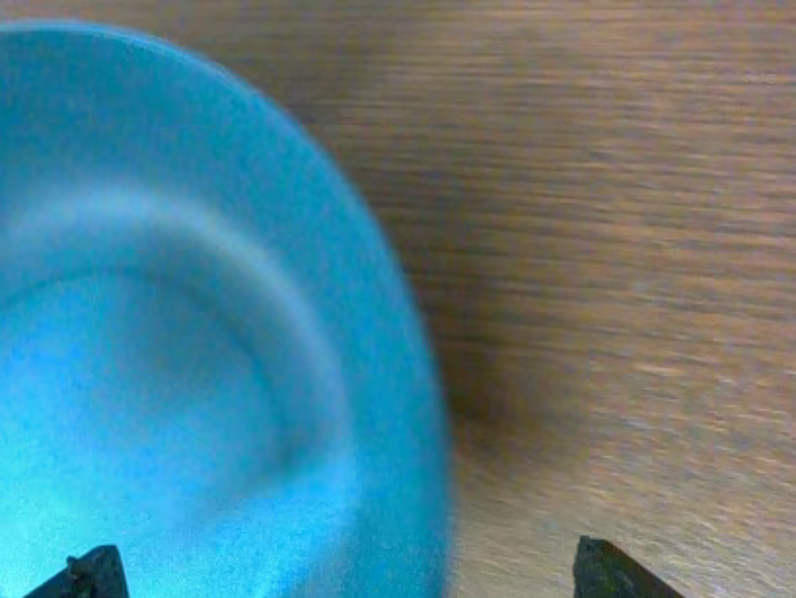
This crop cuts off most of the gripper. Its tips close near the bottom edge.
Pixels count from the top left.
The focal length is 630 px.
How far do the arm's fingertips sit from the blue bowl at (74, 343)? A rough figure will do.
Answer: 12 cm
